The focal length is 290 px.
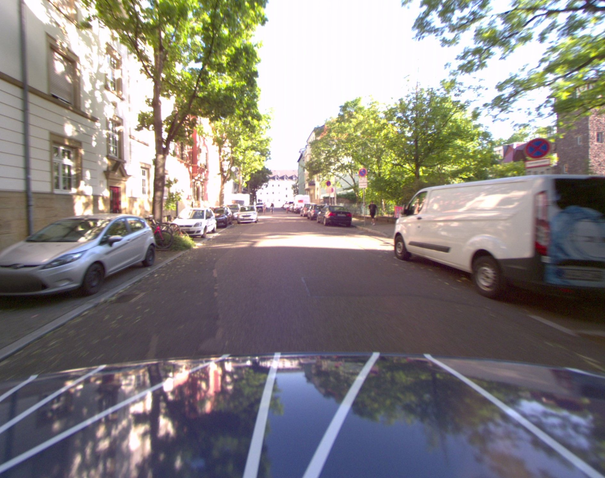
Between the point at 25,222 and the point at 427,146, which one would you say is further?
the point at 427,146

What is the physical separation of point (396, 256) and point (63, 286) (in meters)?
7.64

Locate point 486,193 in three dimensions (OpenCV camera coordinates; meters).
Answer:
(3.10, -0.79, 5.22)

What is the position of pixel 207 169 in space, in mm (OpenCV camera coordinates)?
(-9902, -7145, 28594)

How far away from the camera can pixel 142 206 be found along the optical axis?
1495 centimetres

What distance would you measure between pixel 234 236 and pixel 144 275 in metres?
8.13

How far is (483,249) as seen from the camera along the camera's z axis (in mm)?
5097

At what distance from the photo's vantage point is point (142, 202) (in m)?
15.0

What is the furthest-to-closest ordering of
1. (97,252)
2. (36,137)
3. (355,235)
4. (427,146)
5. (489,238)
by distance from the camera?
1. (427,146)
2. (355,235)
3. (36,137)
4. (97,252)
5. (489,238)

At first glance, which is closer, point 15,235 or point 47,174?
point 15,235

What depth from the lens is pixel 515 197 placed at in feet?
15.2

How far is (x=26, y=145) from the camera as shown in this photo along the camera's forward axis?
742 centimetres

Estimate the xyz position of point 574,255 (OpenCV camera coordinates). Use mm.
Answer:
(3448, 184, 4114)

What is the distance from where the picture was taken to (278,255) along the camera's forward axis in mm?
9384

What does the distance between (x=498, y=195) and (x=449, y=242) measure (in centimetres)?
135

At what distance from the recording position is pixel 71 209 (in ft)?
31.0

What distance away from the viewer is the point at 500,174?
13639mm

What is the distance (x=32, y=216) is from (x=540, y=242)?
38.3 ft

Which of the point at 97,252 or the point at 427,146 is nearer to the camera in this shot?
the point at 97,252

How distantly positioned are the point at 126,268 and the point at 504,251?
23.8 ft

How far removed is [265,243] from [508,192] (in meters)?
8.75

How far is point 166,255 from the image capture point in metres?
9.79

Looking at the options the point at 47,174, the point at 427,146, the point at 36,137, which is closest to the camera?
the point at 36,137
